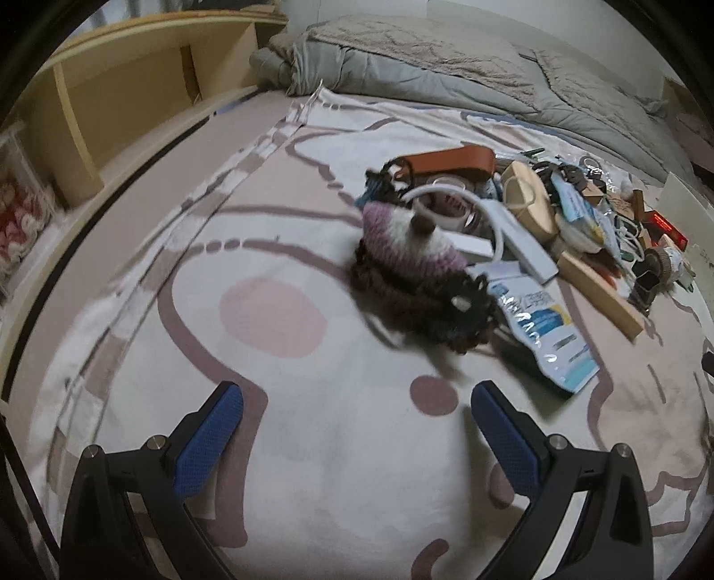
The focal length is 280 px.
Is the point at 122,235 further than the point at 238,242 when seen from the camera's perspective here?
Yes

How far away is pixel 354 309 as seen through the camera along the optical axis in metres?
0.15

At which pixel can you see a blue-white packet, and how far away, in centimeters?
(542, 333), 12.3 centimeters

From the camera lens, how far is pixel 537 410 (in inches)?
4.40

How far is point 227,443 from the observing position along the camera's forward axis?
3.91 inches

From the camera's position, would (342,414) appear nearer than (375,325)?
Yes

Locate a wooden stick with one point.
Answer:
(600, 297)

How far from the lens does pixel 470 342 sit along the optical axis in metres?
0.12

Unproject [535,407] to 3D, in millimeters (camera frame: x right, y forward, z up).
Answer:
(94, 113, -52)

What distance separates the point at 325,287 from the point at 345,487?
105 millimetres

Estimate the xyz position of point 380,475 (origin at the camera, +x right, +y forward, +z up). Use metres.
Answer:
(0.011, 0.096, -0.069)

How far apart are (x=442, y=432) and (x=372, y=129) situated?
37.3 centimetres

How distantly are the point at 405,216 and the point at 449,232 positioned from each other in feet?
0.20

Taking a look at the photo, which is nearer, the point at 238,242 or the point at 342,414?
the point at 342,414

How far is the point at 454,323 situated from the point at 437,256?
3.2 cm

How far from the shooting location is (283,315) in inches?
5.57

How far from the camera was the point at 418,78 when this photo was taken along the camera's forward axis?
0.51m

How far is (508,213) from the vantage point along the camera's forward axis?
19.3 centimetres

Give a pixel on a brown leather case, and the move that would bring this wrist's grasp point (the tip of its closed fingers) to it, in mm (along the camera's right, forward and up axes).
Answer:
(451, 162), offset (93, 95, 172)

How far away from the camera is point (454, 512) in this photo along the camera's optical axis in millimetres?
83

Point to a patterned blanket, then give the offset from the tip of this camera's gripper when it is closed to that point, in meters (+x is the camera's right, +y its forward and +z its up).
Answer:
(339, 446), offset (-0.006, -0.027, -0.024)
